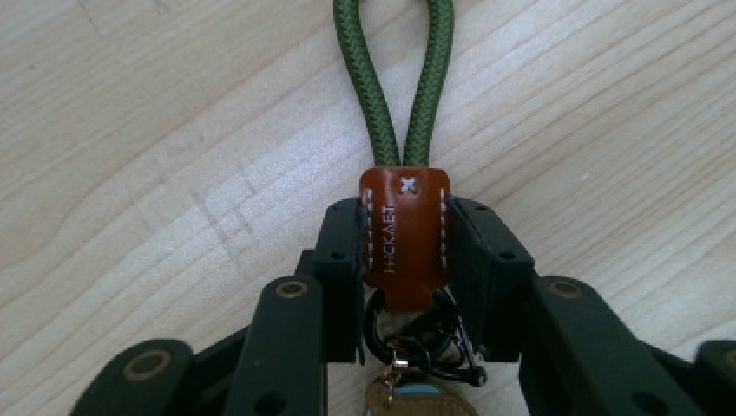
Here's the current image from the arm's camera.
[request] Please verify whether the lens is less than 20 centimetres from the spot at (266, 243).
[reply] yes
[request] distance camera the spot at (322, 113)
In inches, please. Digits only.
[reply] 4.5
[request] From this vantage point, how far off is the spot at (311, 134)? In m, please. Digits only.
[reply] 0.114
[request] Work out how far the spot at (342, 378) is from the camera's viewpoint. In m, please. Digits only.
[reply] 0.106
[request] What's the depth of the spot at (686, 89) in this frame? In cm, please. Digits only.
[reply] 11.2
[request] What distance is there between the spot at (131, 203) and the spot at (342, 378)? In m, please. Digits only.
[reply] 0.083
